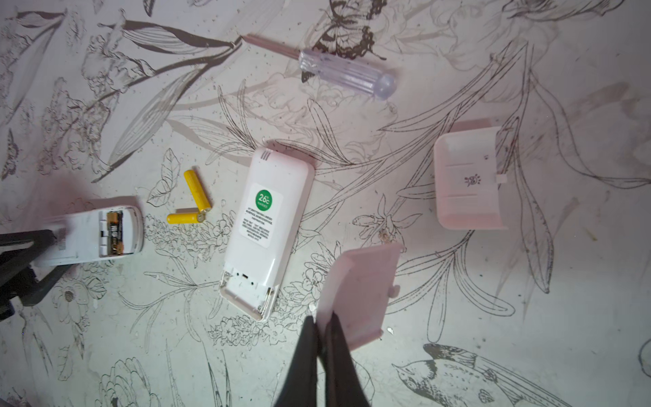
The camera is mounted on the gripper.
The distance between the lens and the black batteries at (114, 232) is 0.258 meters.
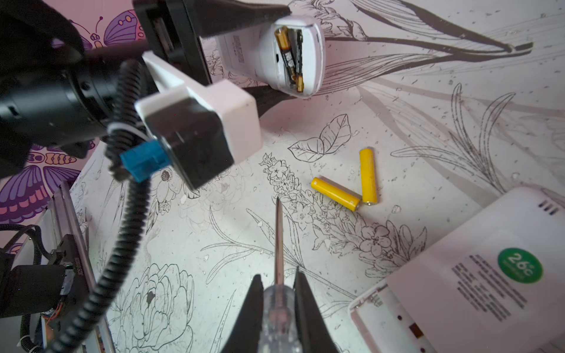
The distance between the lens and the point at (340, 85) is 0.209 meters.
